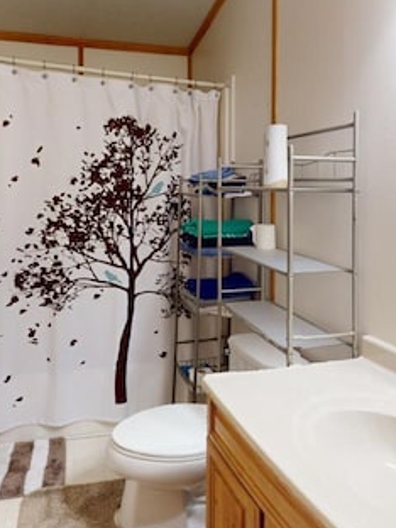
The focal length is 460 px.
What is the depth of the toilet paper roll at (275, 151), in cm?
151.5
